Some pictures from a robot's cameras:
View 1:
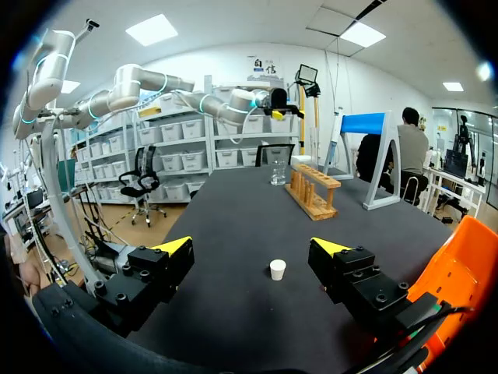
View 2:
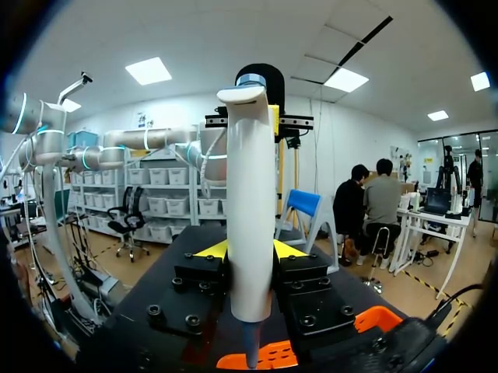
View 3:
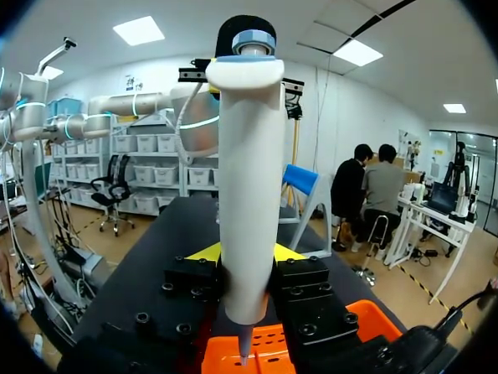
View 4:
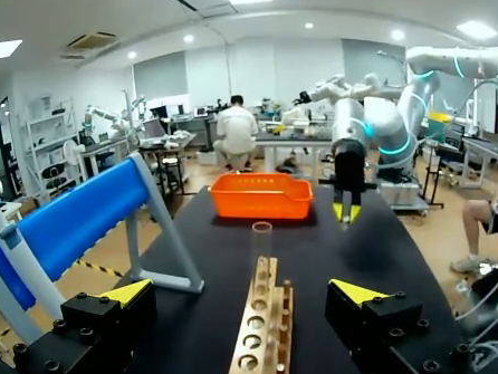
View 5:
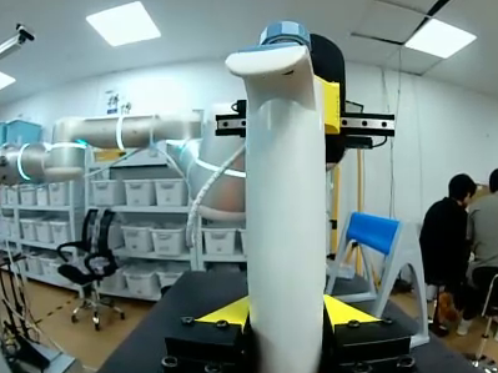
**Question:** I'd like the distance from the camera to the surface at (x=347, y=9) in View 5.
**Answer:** Estimated at 69.1 inches.

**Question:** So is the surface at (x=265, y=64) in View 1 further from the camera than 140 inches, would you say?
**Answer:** no

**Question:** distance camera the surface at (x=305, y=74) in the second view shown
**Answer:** Somewhere near 79.3 inches.

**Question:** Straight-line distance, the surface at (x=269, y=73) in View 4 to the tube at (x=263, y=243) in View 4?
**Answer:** Around 199.6 inches, point to point.

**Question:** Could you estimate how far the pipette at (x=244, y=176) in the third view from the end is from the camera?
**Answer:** 2.6 inches or so.

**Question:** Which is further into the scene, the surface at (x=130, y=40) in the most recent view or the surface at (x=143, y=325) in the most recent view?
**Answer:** It would be the surface at (x=130, y=40) in the most recent view.

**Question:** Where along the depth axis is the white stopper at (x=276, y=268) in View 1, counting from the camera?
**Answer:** About 7.5 inches.

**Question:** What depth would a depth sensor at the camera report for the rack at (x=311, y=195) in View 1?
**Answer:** Its depth is about 14.8 inches.

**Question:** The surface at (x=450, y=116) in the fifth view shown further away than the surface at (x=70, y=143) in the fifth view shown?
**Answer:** yes

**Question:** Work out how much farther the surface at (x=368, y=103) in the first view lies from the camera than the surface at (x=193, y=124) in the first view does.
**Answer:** Around 18.7 inches deeper.

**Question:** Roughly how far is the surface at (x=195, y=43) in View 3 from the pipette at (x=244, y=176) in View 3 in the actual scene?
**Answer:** It comes to 112.9 inches.

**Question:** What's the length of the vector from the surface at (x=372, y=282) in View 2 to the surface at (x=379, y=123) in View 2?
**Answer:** Close to 147.3 inches.

